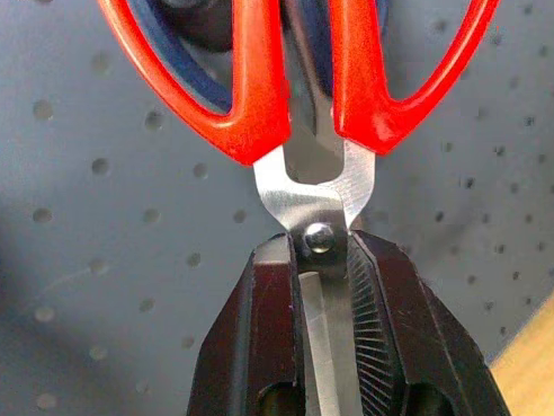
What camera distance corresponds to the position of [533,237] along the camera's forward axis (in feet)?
0.869

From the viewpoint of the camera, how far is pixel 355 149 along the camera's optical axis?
0.095 meters

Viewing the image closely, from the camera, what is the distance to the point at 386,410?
0.212 feet

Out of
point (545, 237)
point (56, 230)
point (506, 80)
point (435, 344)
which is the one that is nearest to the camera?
point (435, 344)

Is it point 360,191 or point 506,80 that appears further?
point 506,80

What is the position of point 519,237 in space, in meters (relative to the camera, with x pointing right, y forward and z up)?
(0.143, 0.260, -0.017)

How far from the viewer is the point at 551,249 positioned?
27.3 cm

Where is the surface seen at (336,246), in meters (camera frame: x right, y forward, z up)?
(0.013, 0.100, -0.009)

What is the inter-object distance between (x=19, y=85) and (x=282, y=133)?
3.87 inches

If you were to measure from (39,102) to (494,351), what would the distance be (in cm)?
26.9

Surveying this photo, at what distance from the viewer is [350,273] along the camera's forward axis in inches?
3.87

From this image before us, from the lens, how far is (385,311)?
0.233 feet

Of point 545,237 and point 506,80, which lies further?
point 545,237

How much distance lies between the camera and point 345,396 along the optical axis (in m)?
0.107

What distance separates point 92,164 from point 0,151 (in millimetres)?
27

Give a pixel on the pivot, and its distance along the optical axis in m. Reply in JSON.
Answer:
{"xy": [319, 236], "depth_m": 0.099}

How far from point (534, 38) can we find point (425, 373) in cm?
22.7

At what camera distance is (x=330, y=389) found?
10.6 centimetres
